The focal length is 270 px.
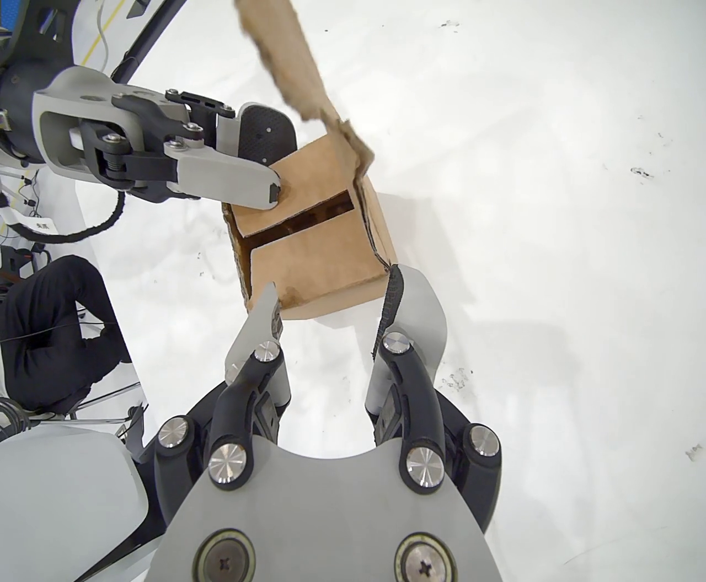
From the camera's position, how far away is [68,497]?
0.276 metres

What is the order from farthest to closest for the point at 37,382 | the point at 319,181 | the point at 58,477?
the point at 37,382 > the point at 58,477 > the point at 319,181

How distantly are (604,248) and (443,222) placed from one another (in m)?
0.094

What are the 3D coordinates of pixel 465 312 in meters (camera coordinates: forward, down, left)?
(0.169, 0.019, -0.084)

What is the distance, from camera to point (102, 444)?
0.346m

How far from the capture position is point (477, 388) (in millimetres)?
162

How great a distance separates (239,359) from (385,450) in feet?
0.175

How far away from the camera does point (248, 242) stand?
15.7cm

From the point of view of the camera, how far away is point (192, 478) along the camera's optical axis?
0.210 feet

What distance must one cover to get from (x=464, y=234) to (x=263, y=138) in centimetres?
14.6

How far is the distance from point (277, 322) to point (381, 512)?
0.072 metres

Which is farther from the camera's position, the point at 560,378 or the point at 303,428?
the point at 303,428

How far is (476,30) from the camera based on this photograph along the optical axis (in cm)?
18.3

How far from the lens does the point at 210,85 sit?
30.4 cm

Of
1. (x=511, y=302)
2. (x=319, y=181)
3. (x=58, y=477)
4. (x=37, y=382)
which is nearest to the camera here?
(x=319, y=181)

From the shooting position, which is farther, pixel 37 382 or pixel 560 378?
pixel 37 382

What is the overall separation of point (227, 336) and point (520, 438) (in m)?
0.241

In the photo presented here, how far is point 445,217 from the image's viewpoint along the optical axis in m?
0.180

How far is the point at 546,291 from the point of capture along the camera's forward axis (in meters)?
0.151

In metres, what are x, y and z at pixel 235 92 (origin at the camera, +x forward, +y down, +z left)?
(0.284, -0.210, 0.109)

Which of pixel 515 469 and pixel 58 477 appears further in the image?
pixel 58 477

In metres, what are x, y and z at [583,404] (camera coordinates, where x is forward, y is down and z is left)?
(0.138, 0.068, -0.141)

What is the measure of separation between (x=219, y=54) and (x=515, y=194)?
363 millimetres
